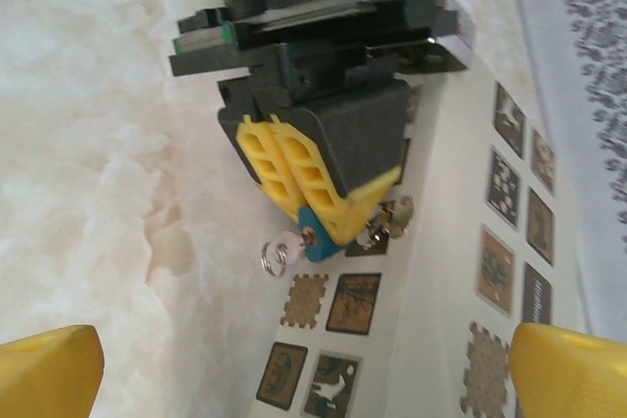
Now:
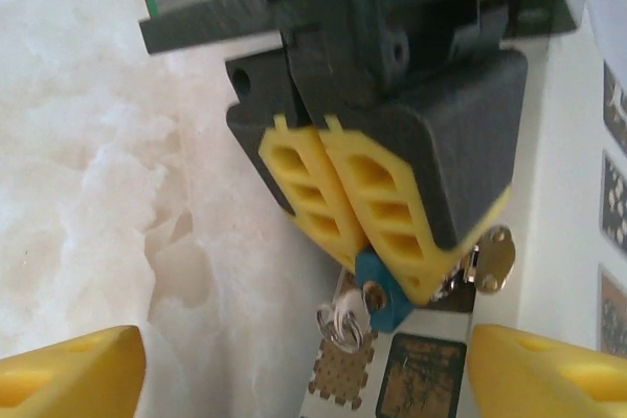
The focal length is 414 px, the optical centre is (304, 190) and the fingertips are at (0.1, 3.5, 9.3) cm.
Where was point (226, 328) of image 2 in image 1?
[205, 292]
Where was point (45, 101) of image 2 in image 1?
[75, 122]
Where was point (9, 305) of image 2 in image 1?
[47, 265]
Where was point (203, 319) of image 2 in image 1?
[186, 284]
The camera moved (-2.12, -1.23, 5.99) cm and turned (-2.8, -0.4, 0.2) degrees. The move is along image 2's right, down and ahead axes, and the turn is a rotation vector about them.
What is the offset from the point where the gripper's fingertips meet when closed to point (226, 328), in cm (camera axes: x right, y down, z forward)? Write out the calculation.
Match in image 1: (205, 292)
Lens distortion: small
Corrected for the turn = (205, 292) rotated by (2.8, 0.4, -0.2) degrees = (209, 271)
Parallax in y = 271 - 328 = -57 px
Pixels from centre = 271 - 190 = 81 px
Depth = (focal length * move down - pixels from centre * move ahead) / parallax = (414 * (-1.23) - 81 * 5.99) / (-57) = (-509.22 - 485.19) / (-57) = -994.41 / (-57) = 17.4 cm
Right of the camera = (x - centre x) * depth / focal length = (226 - 304) * 17.4 / 414 = -3.3 cm
Down from the camera = (y - centre y) * depth / focal length = (328 - 190) * 17.4 / 414 = 5.8 cm
Offset = (right, down, depth) - fingertips = (-3.3, 5.8, 17.4) - (0.1, 3.5, 9.3) = (-3.4, 2.3, 8.1) cm
Between the fingers? no
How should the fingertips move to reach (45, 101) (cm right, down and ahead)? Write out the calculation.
Match in image 1: (75, 122)
Lens distortion: small
Corrected for the turn = (75, 122) rotated by (2.8, 0.4, -0.2) degrees = (76, 102)
Parallax in x = 76 - 45 = 31 px
Pixels from centre = 76 - 304 = -228 px
Depth = (focal length * move right - pixels from centre * move ahead) / parallax = (414 * (-2.12) - (-228) * 5.99) / 31 = (-877.68 - (-1365.72)) / 31 = 488.04 / 31 = 15.7 cm
Right of the camera ≈ -10.0 cm
Down from the camera ≈ -3.5 cm
Offset = (right, down, depth) - fingertips = (-10.0, -3.5, 15.7) - (0.1, 3.5, 9.3) = (-10.1, -7.0, 6.4) cm
Between the fingers? no
